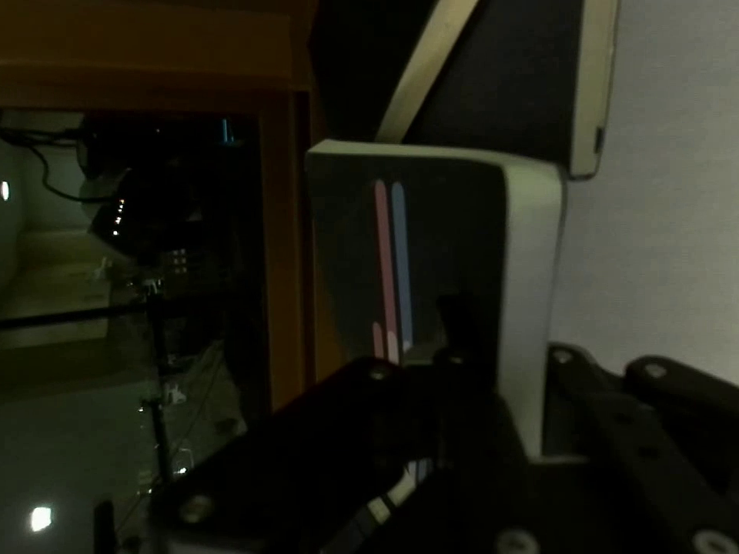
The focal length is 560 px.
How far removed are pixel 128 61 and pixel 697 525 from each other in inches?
10.59

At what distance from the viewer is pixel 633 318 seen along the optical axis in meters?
0.336

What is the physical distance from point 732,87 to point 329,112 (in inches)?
8.07

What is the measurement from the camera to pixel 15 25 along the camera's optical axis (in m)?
0.236

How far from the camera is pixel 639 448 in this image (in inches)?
3.54

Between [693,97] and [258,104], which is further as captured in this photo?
[258,104]

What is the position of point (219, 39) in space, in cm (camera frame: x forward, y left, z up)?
(26.6, 7.0, 11.1)

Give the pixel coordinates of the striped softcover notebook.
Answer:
(455, 246)

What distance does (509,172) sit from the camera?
0.381 ft

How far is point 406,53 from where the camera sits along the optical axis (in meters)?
0.200

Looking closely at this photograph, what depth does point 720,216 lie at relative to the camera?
0.988 feet

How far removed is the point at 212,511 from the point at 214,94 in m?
0.320

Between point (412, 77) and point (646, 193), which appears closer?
point (412, 77)

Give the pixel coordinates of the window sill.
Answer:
[682,193]

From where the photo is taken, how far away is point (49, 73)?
26.3cm

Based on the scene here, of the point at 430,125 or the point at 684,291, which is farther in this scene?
the point at 684,291

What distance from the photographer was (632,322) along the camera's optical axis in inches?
13.28

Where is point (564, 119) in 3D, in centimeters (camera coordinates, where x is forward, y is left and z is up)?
(15.3, -5.3, 4.3)

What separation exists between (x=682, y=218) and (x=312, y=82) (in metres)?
0.220
